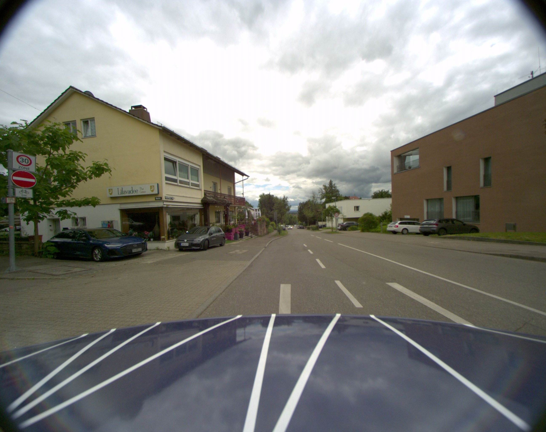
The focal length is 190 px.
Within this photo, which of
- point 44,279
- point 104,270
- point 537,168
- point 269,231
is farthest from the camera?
point 269,231

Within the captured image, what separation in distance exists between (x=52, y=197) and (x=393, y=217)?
33.1 metres

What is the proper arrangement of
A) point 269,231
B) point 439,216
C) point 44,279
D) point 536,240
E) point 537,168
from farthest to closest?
point 269,231 > point 439,216 > point 537,168 > point 536,240 > point 44,279

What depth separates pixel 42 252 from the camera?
27.6ft

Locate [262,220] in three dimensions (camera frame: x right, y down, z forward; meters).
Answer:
(-1.89, 0.45, 32.65)

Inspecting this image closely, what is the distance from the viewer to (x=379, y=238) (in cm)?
1780

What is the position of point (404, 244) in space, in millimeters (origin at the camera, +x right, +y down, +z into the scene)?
(8990, 1837, 13252)

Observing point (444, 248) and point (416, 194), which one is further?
point (416, 194)

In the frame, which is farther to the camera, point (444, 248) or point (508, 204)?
point (508, 204)

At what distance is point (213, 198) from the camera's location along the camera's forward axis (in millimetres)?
16789

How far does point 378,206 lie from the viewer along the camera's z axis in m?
49.4

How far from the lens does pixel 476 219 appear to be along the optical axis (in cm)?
1834

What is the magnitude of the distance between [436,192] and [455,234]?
747cm

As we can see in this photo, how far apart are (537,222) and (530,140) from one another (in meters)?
6.00

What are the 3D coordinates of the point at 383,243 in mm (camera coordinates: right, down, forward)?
(8289, 1892, 14561)

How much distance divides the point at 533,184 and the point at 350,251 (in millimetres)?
15976

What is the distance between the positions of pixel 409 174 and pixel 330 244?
18229 mm

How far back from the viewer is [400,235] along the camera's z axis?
2036cm

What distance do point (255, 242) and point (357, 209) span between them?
52.4 m

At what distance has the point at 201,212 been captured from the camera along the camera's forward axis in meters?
15.5

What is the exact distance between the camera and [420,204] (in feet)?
75.7

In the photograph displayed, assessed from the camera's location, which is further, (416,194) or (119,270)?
(416,194)

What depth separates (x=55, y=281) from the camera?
577cm
